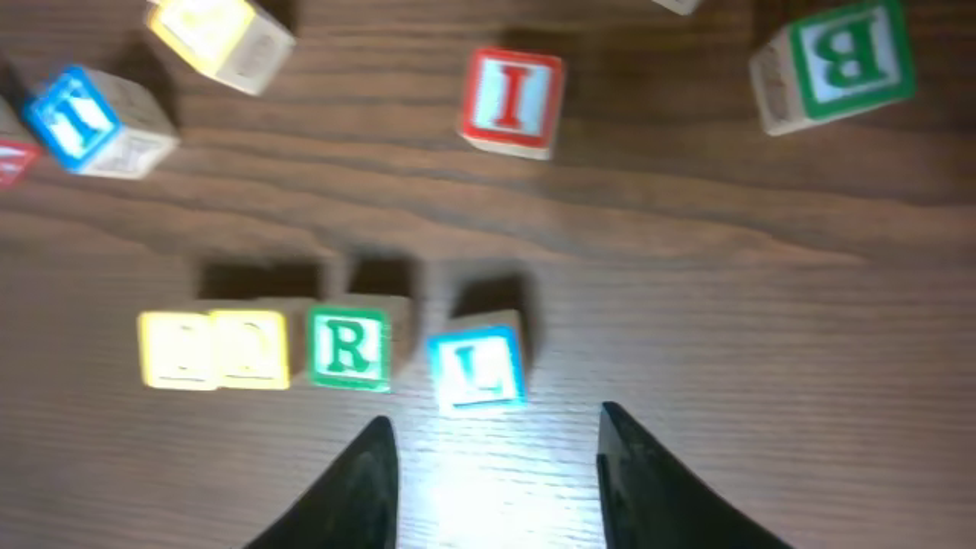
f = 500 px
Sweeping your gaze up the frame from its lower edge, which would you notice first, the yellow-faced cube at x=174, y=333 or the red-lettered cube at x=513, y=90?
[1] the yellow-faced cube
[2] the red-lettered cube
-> 1
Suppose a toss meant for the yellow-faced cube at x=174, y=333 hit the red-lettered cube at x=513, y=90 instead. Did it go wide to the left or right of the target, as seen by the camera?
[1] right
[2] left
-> 1
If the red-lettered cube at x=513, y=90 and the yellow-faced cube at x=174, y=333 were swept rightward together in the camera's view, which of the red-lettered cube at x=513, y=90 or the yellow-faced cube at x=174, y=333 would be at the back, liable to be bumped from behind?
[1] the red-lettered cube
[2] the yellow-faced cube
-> 2
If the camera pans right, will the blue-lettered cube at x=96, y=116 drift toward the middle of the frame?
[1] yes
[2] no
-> 2
